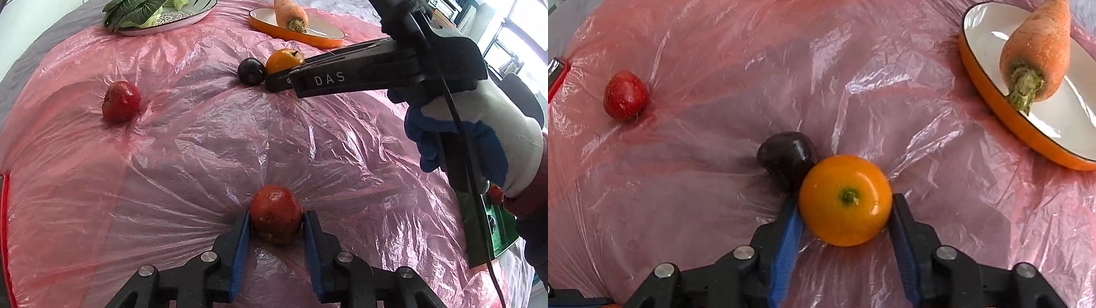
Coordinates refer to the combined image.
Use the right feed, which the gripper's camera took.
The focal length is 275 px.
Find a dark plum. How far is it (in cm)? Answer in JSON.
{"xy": [787, 159], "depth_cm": 11.7}
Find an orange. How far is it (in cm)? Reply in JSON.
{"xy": [846, 200], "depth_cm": 9.8}
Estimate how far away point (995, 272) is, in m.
0.07
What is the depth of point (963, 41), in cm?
16.7
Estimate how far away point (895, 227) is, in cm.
9.9
